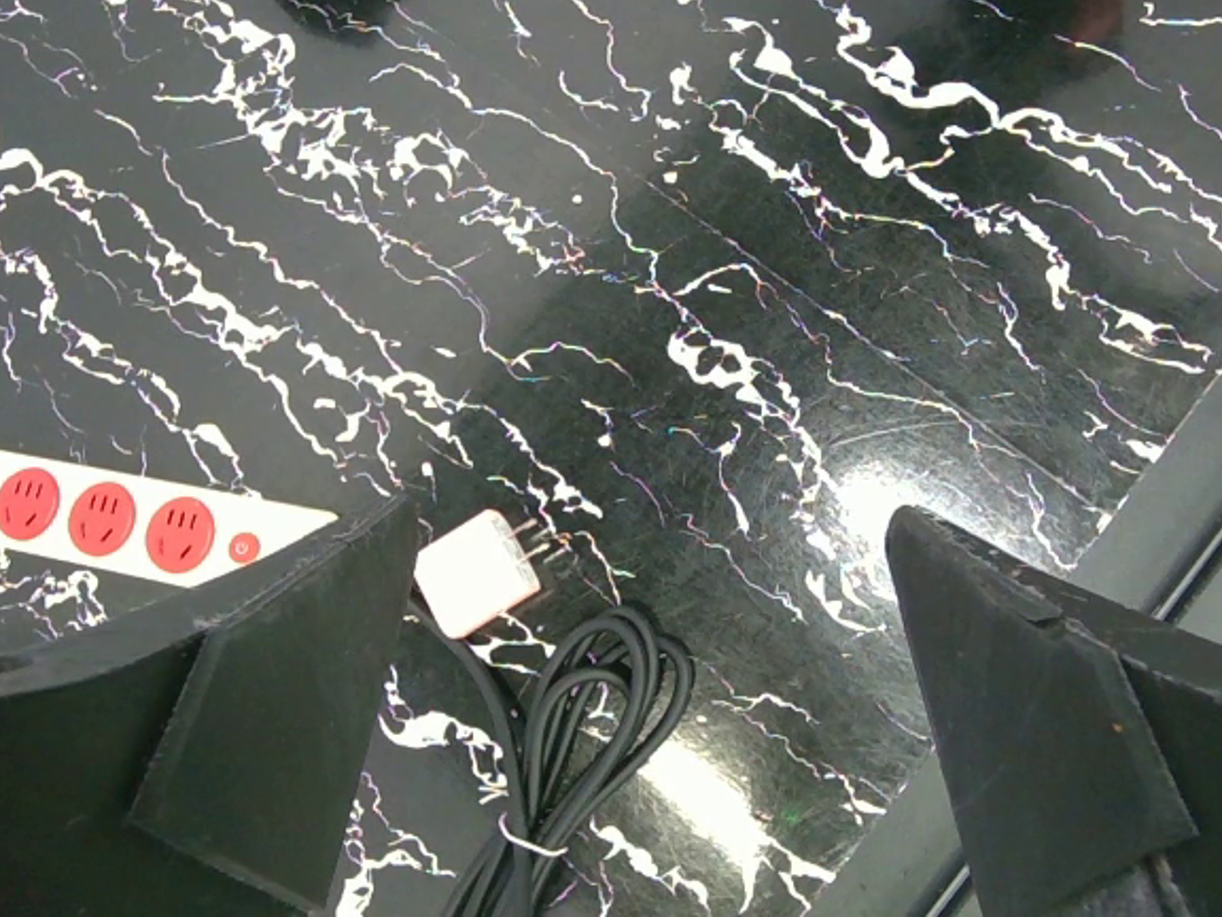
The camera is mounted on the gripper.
Cutting the photo along a vertical line between the white power strip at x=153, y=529 and the pink-edged white adapter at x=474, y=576, which half, right or left, would the pink-edged white adapter end up in? -> Right
If I pad the canvas so the white power strip ends up centred, which side needs the extra padding, left or right? -> Left
